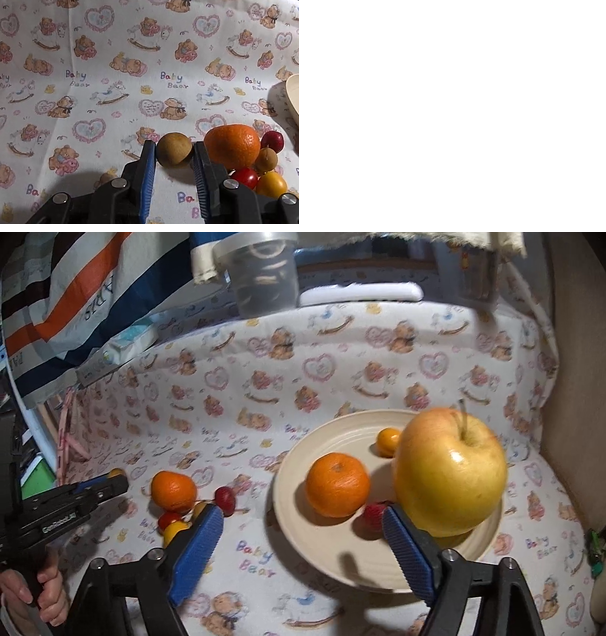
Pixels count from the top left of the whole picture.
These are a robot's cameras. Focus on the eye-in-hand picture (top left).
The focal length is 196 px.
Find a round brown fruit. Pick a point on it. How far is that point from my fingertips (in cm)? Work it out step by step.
Where the fingertips would meet: pixel (171, 146), depth ≈ 13.1 cm
Round brown fruit: pixel (173, 149), depth ≈ 11.0 cm
Ahead = object depth - fingertip depth = 11.0 - 13.1 = -2.1 cm
Right of the fingertips ≈ 0.1 cm
Down from the fingertips ≈ -0.4 cm
Total distance = sqrt(ahead^2 + right^2 + down^2) = sqrt((-2.1)^2 + 0.1^2 + (-0.4)^2) = 2.1 cm
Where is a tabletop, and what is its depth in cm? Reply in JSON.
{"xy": [115, 49], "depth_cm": 23.5}
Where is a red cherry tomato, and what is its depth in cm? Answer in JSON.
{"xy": [246, 177], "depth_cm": 14.5}
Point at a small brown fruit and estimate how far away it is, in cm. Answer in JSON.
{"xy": [266, 160], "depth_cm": 16.4}
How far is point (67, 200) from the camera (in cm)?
6.5
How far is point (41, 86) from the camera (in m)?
0.226
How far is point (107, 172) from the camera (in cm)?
15.5
